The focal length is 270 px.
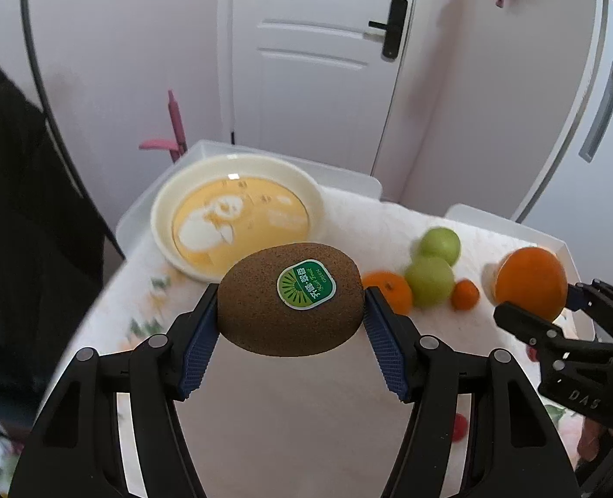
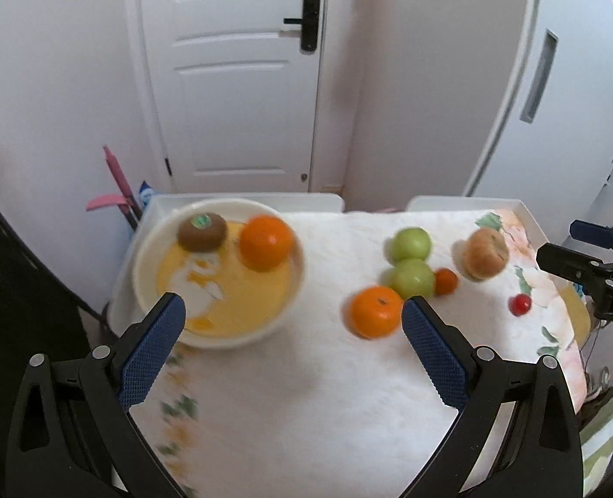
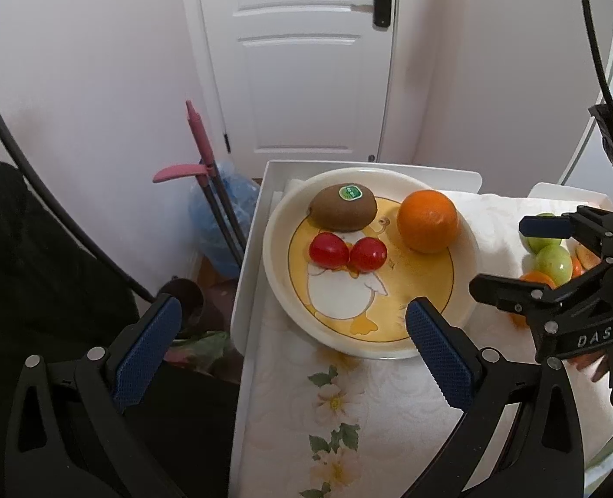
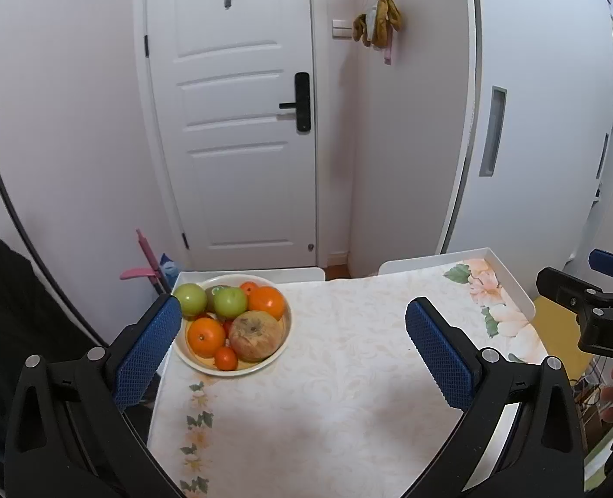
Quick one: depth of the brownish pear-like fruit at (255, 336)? about 0.323 metres
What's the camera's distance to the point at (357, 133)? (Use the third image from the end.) about 1.105 metres
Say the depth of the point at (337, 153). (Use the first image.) about 1.237 metres
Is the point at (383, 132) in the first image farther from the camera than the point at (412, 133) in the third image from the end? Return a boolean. true
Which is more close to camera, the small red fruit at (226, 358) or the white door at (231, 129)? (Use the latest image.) the small red fruit
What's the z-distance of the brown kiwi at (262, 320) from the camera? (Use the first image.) about 0.084 metres
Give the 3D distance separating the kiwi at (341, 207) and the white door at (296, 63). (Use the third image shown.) about 0.933 metres
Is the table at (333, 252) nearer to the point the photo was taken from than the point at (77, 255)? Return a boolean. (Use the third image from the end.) true
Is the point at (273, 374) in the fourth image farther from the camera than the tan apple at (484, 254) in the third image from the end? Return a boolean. true
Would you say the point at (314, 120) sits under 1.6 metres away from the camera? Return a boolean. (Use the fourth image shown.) true
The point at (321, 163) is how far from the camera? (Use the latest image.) about 1.213 metres
